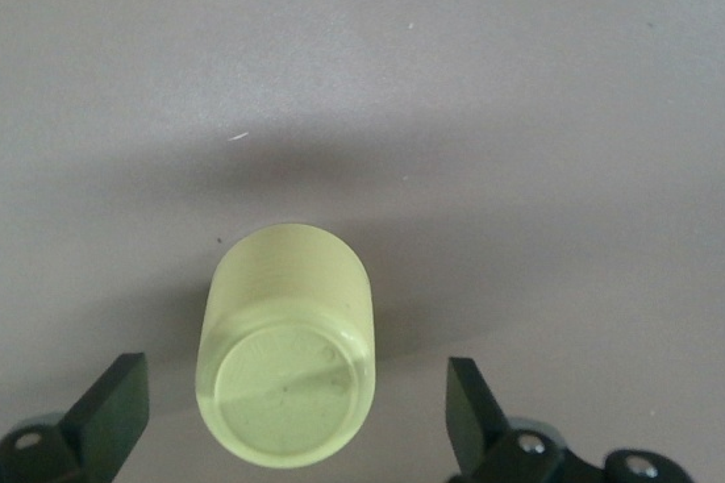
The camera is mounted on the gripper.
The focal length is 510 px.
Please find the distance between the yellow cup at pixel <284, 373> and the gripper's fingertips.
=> 1.0 centimetres
